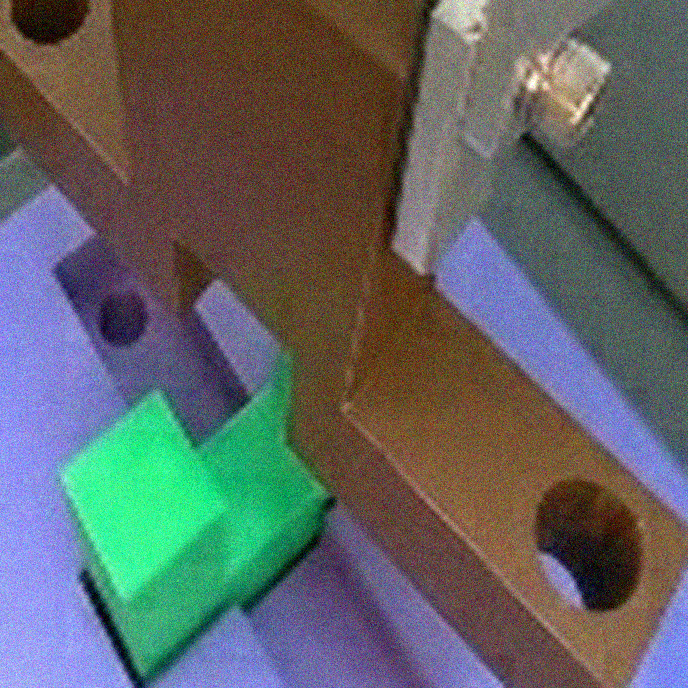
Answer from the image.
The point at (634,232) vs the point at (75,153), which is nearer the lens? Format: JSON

{"estimate": "point at (75,153)"}

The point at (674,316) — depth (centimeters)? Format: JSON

{"estimate_cm": 38.0}

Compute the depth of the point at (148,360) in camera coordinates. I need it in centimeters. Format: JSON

{"estimate_cm": 30.5}

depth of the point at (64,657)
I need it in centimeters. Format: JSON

{"estimate_cm": 24.5}

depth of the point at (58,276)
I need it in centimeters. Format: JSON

{"estimate_cm": 29.3}

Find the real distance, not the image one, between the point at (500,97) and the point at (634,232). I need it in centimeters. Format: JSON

{"estimate_cm": 29.0}

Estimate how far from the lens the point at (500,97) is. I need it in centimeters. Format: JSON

{"estimate_cm": 11.0}

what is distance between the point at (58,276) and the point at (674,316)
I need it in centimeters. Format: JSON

{"estimate_cm": 24.9}

